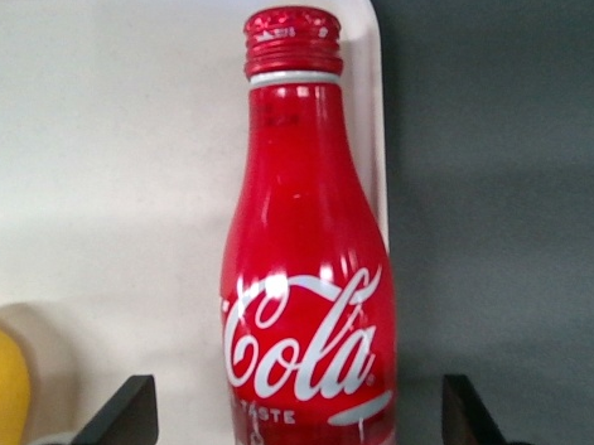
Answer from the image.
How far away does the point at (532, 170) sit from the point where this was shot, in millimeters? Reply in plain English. Roughly 166 millimetres.
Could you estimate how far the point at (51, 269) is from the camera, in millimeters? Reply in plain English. Roughly 189 millimetres.
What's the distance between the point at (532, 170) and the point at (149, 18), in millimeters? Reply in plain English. About 147 millimetres apart.
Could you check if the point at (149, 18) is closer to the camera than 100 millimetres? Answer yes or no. No
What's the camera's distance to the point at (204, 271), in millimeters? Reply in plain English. The depth is 182 millimetres.
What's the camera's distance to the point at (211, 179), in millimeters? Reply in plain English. It's about 178 millimetres away.
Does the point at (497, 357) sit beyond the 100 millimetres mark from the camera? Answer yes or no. Yes
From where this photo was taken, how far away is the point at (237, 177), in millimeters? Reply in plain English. 177 millimetres.
